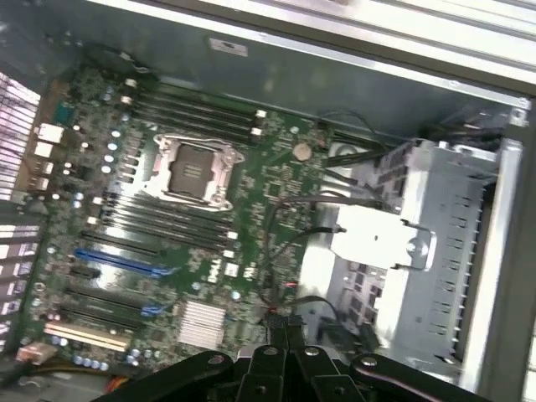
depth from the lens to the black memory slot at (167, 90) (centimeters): 37.5
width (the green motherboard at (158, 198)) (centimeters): 25.0
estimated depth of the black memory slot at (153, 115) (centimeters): 37.3
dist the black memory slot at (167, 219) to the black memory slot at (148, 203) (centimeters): 2.8
